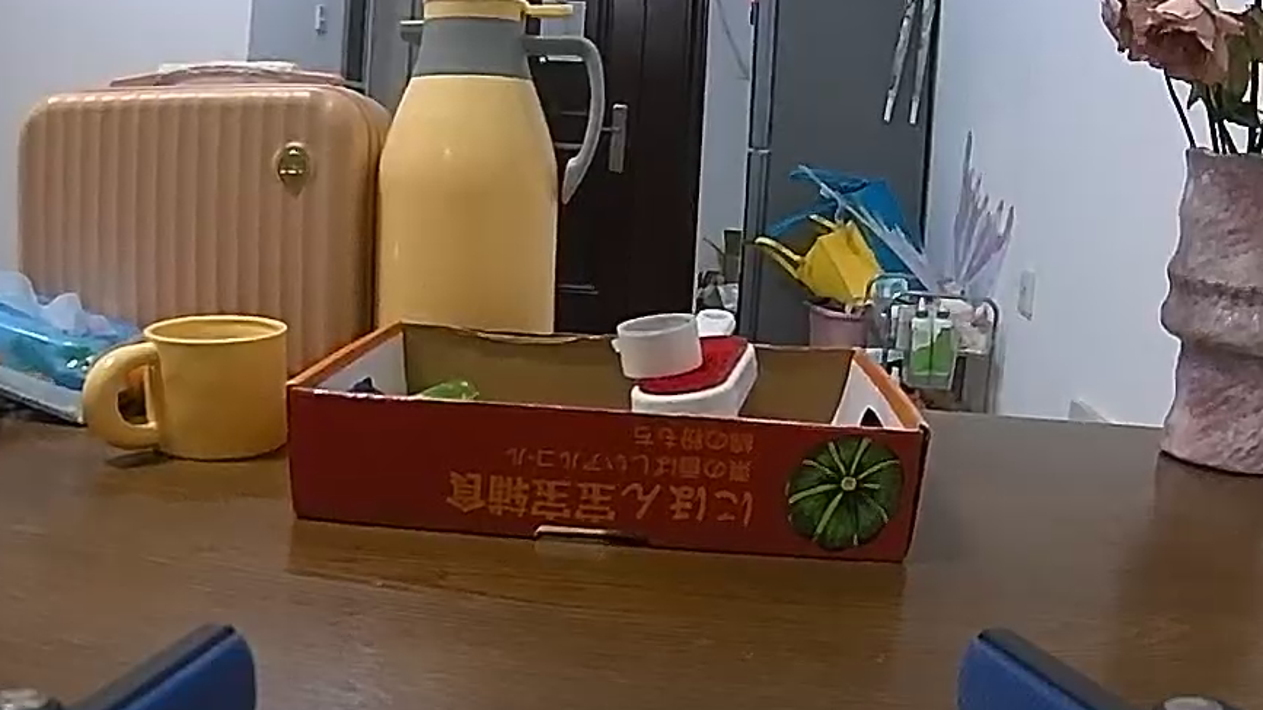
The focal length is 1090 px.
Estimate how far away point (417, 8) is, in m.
4.40
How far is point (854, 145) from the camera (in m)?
3.23
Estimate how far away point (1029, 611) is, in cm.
48.0
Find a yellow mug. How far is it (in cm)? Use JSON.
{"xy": [214, 372], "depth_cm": 63.4}
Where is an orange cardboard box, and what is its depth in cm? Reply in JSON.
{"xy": [822, 464], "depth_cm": 52.9}
